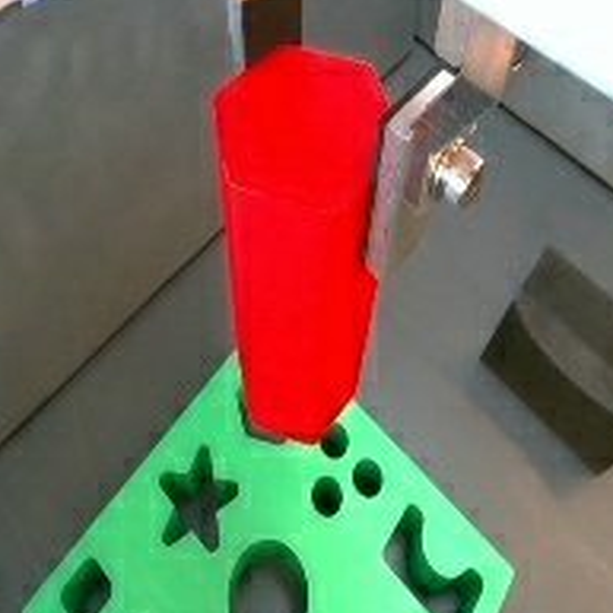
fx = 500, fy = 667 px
Where in the image can you see the green board? (141, 532)
